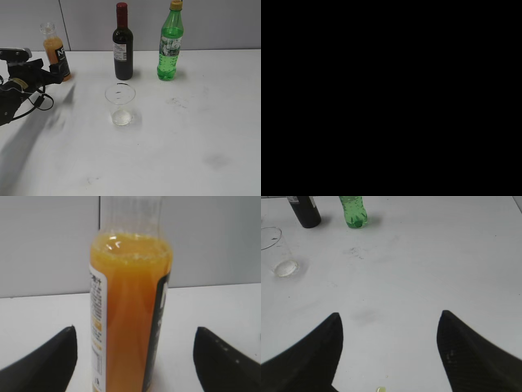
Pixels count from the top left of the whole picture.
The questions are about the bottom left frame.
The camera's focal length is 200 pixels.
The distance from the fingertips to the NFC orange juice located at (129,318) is 1.3 centimeters.
